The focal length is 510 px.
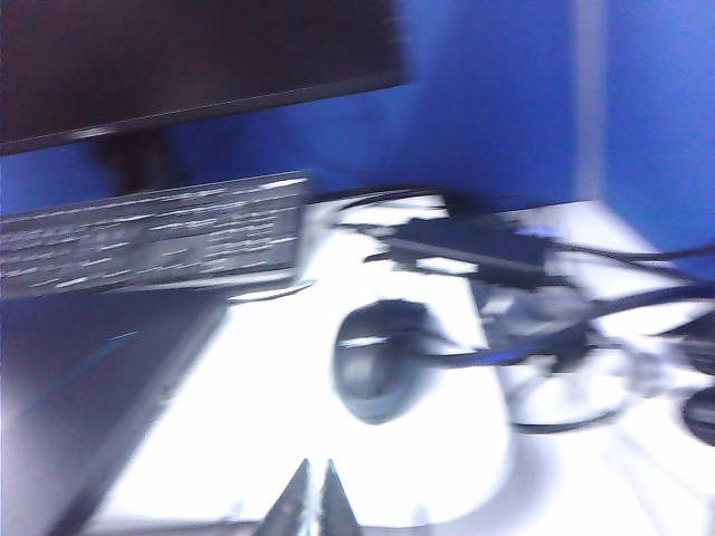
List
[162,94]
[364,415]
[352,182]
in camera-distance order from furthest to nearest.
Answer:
[352,182] > [162,94] > [364,415]

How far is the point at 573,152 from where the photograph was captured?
608 mm

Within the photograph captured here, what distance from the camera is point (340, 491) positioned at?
8.4 cm

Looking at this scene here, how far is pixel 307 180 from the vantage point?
1.651 ft

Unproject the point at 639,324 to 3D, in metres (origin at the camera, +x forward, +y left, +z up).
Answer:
(0.373, -0.201, -0.042)

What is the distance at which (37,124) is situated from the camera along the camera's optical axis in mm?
490

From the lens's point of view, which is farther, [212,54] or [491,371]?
[212,54]

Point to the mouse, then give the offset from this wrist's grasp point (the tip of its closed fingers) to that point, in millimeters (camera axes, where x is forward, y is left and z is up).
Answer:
(380,362), offset (170, -18, -13)

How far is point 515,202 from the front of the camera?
0.64m

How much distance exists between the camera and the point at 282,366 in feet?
1.06

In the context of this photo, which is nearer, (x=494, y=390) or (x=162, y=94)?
(x=494, y=390)

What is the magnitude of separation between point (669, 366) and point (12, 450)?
362mm

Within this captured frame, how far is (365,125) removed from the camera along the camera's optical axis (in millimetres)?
610

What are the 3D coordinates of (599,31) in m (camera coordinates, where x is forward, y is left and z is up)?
(0.539, -0.248, 0.248)

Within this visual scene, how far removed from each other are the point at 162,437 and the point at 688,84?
44.5 cm

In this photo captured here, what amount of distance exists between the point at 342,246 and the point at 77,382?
24.6 cm

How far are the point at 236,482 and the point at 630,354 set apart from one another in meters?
0.23

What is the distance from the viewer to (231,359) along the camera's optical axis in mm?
339
